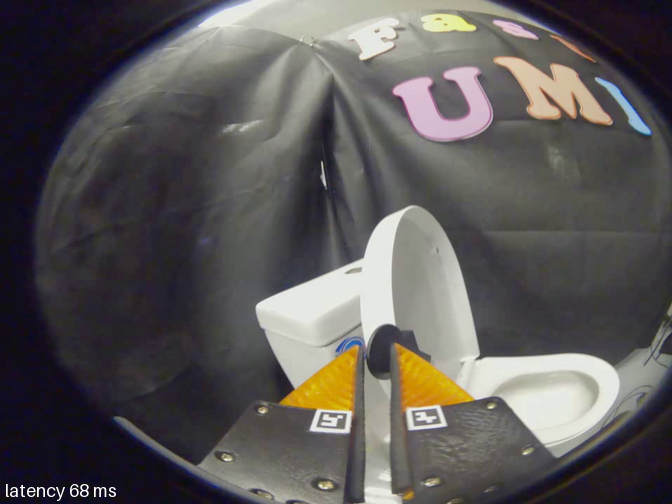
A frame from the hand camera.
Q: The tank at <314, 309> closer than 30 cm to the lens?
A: Yes
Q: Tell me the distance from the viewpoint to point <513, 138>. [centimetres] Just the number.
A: 43.7
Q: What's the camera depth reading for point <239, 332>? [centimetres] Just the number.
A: 47.4
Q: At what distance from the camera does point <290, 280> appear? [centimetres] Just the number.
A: 56.0
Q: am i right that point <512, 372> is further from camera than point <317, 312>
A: Yes
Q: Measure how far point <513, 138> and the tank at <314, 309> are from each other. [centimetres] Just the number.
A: 72.0
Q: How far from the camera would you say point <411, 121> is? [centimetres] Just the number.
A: 63.1
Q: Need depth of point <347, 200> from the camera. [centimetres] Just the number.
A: 69.3
